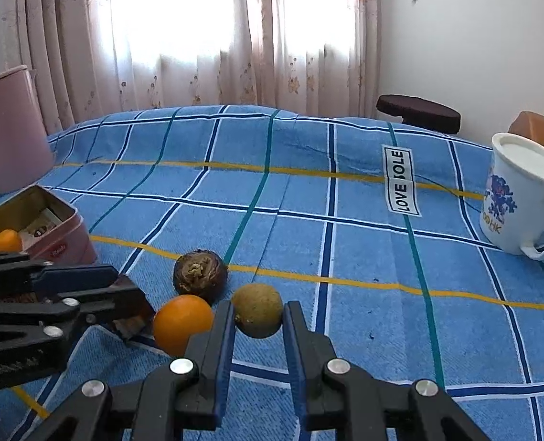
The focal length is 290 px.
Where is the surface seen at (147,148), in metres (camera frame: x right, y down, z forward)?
(-0.180, -0.107, 0.394)

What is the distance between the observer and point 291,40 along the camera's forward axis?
145.6 centimetres

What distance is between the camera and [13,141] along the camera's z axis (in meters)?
0.340

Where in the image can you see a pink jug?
[5,130]

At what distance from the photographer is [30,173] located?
1.257ft

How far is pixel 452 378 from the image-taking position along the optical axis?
0.130 metres

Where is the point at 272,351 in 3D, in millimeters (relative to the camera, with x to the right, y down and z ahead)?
(1, 75, 157)

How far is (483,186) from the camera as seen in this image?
0.284 m

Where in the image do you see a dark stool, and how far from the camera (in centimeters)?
(418,114), 164.8 centimeters

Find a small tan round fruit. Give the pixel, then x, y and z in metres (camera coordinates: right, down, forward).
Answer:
[258, 310], at (-0.006, 0.038, 0.120)

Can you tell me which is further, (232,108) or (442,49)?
(442,49)

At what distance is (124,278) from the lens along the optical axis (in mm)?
164

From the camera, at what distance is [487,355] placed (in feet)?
0.453

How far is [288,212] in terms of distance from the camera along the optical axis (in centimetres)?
27.7

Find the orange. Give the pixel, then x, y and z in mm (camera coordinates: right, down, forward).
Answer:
(184, 323), at (-47, 56, 146)

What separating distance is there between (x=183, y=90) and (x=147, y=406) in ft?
4.387

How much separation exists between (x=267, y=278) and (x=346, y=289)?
0.186ft

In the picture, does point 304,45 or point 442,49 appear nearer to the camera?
point 304,45

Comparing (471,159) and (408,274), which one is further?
(471,159)

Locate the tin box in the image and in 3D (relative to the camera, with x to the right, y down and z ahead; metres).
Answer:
(71,235), at (-0.162, 0.011, 0.198)

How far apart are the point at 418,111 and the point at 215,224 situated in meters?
1.845

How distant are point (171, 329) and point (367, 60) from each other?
2394mm
